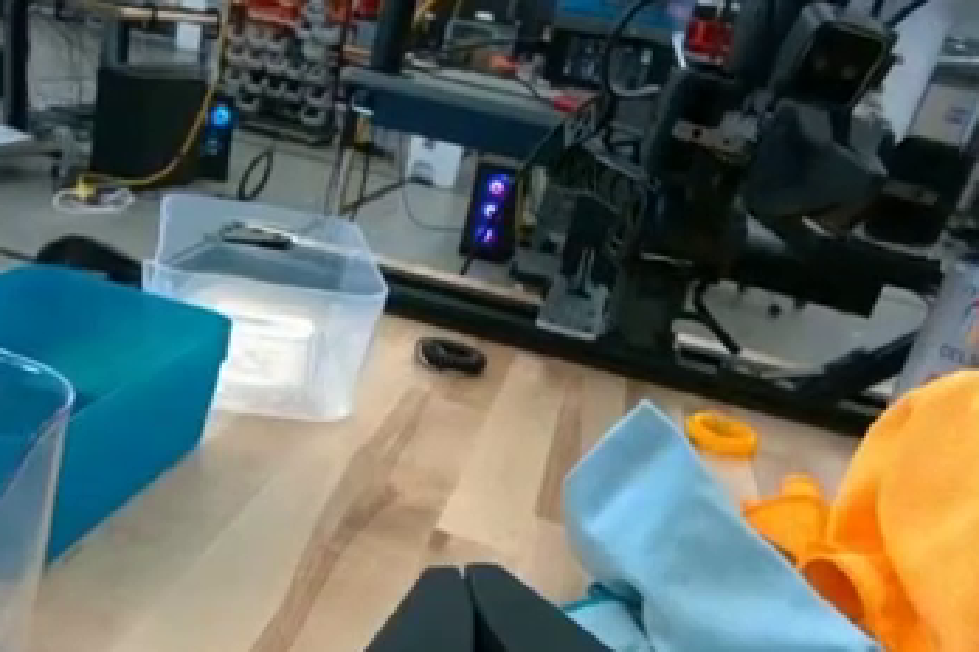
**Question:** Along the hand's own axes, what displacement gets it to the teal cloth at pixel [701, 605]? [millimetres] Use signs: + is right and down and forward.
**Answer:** +108, +117, +200

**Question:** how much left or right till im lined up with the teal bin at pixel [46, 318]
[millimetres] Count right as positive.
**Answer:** -195

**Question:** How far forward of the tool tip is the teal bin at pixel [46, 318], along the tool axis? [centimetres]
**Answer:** 39.5

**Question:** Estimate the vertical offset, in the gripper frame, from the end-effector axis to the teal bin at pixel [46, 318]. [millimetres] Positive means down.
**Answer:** +51

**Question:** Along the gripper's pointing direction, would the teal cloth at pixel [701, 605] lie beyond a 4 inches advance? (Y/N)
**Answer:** Y.

